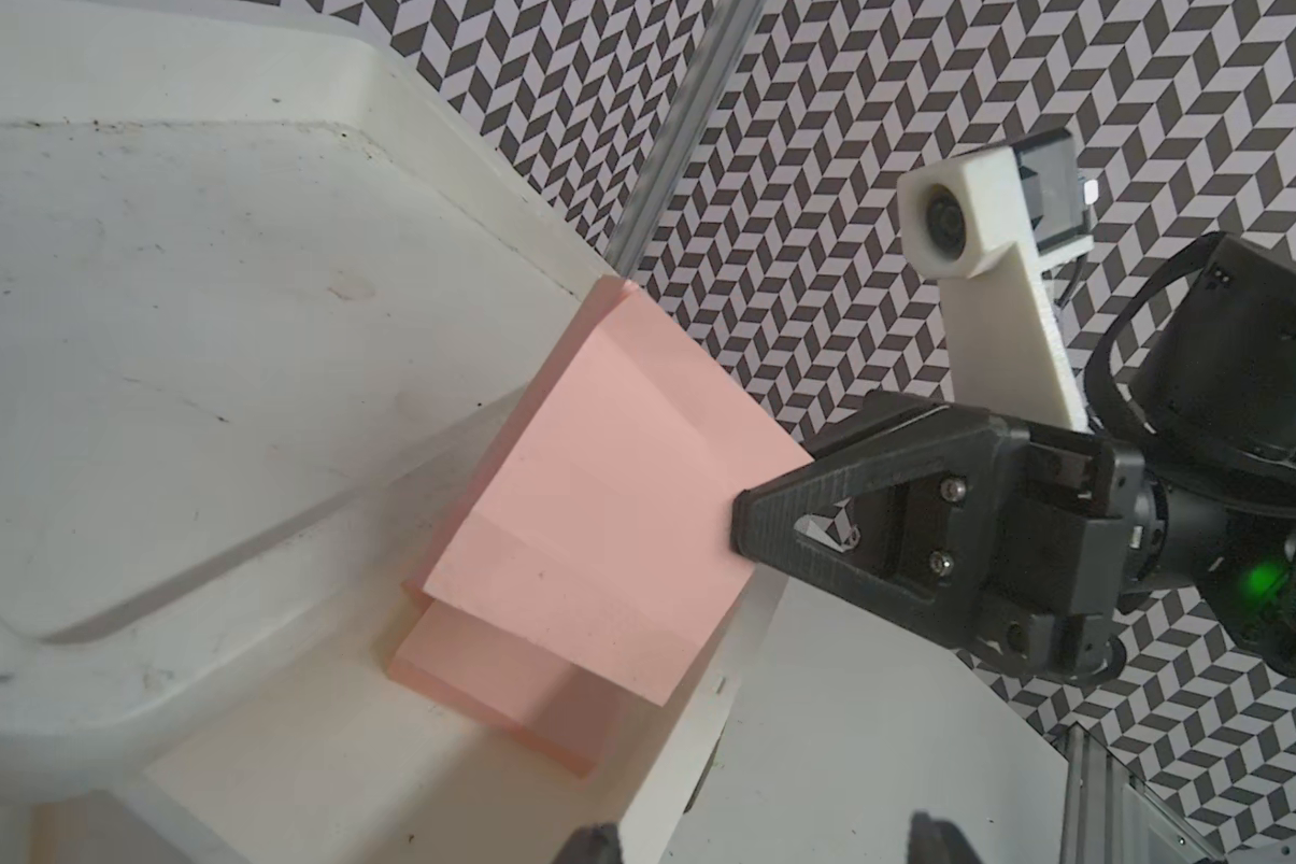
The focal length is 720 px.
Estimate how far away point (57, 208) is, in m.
0.21
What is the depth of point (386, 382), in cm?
23.1
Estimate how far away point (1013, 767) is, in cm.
67.3
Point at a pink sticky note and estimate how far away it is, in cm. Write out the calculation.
Pixel: (461, 663)
Edges: (410, 633), (612, 738)
Size in pixels = √((612 − 410)² + (738 − 633)²) = 228 px
Real size ≈ 7.9 cm
Distance = focal length × real size ÷ size in pixels = 720 × 7.9 ÷ 228 = 24.9 cm
